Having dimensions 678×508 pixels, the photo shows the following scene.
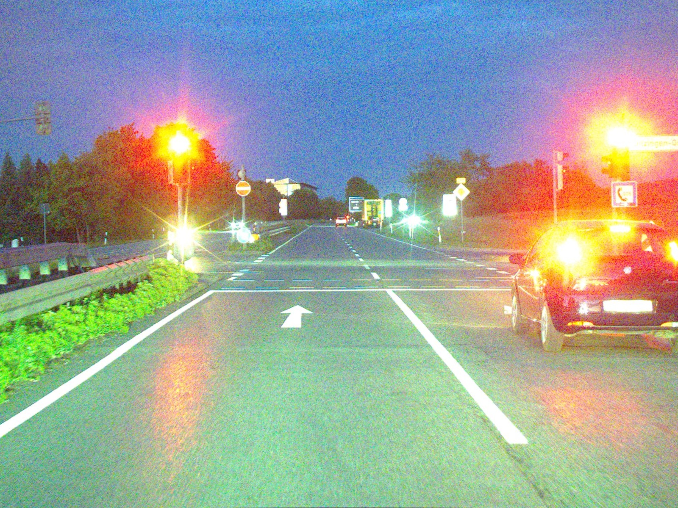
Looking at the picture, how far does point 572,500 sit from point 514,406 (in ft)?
12.5

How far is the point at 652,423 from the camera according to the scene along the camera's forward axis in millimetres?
10682

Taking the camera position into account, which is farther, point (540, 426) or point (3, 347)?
point (3, 347)

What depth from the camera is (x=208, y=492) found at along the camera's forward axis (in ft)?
26.2

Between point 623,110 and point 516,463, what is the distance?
26807 mm

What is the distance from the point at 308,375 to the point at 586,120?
22.5 metres

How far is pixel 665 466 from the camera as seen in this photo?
8.86 meters

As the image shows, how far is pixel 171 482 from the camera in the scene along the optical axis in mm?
8358

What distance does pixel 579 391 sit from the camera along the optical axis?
41.7ft

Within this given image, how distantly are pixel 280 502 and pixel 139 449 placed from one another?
198 centimetres

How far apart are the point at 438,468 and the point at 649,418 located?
2.80 meters

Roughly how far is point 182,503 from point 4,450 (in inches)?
82.3

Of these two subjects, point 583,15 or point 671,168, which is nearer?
point 583,15

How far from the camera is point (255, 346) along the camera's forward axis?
1667 cm

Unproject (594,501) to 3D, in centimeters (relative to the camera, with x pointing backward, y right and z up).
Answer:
(-779, 137, -132)

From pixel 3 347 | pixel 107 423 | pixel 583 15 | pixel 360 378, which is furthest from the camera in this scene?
pixel 583 15

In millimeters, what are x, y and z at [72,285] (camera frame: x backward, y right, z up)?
(-17851, -3277, -381)

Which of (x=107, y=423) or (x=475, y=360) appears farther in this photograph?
(x=475, y=360)

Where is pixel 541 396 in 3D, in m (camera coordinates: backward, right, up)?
(-12.24, 1.71, -1.19)

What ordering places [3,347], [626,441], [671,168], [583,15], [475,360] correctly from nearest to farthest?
[626,441]
[3,347]
[475,360]
[583,15]
[671,168]

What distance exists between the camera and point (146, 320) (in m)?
20.4

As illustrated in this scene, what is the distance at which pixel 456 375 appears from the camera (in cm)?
1377

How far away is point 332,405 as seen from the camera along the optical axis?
1169cm
